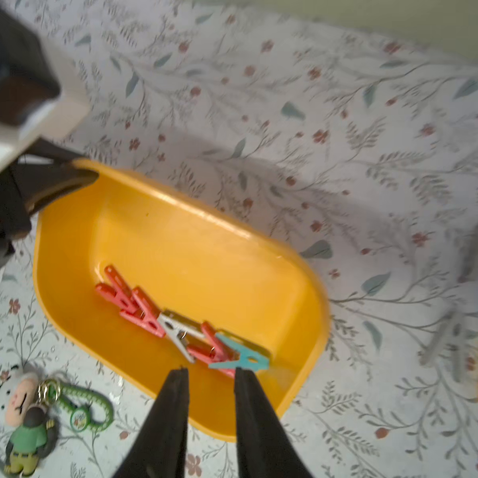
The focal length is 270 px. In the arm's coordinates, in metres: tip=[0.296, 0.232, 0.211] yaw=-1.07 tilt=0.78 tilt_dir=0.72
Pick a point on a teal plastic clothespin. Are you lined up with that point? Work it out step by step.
Teal plastic clothespin: at (251, 361)
Where the gripper would land, going straight down: (251, 345)
Gap right in the image ~ 0.001 m
Gap up in the image ~ -0.013 m
Image right, in the arm's axes = (cos(yaw), sin(yaw)) = (cos(-1.07), sin(-1.07)) = (0.480, -0.877)
Image up, in the arm's axes = (-sin(yaw), cos(yaw)) = (0.877, 0.480)
Move = gap right * image right + gap up * image up = 0.001 * (0.480, -0.877) + (-0.013) * (0.877, 0.480) = (-0.011, -0.007) m
Target = tip + move = (0.296, 0.232) + (-0.011, -0.007) = (0.285, 0.225) m
Distance to move = sqrt((-0.011)**2 + (-0.007)**2) = 0.013 m
Lined up (within 0.02 m)? 0.013 < 0.02, so yes
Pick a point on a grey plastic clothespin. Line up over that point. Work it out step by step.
Grey plastic clothespin: at (451, 334)
Where the gripper would land, going straight down: (251, 345)
Gap right in the image ~ 0.174 m
Gap up in the image ~ 0.012 m
Image right, in the arm's axes = (cos(yaw), sin(yaw)) = (cos(-1.07), sin(-1.07)) = (0.480, -0.877)
Image up, in the arm's axes = (-sin(yaw), cos(yaw)) = (0.877, 0.480)
Move = gap right * image right + gap up * image up = 0.174 * (0.480, -0.877) + 0.012 * (0.877, 0.480) = (0.094, -0.147) m
Target = tip + move = (0.296, 0.232) + (0.094, -0.147) = (0.390, 0.085) m
Distance to move = sqrt(0.094**2 + (-0.147)**2) = 0.174 m
Lined up already (within 0.02 m)? 0.174 >= 0.02, so no
